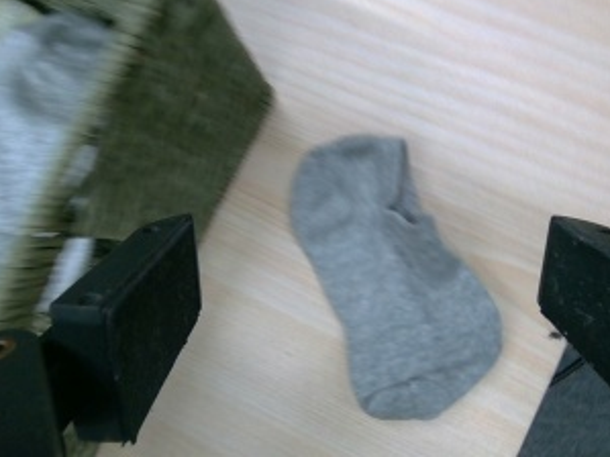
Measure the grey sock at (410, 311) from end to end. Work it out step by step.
Physical span ≈ 14.4 cm
Endpoints: (346, 137), (446, 407)
Apparent span = sqrt((446 - 346)^2 + (407 - 137)^2) = 288 px
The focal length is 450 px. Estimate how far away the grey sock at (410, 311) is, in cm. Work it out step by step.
Depth = focal length * physical span / apparent span = 450 * 14.4 / 288 = 22.5 cm
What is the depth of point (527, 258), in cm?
22.1
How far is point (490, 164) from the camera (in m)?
0.23
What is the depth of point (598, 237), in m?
0.08
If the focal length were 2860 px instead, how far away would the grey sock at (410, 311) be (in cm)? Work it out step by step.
Depth = focal length * physical span / apparent span = 2860 * 14.4 / 288 = 143.0 cm
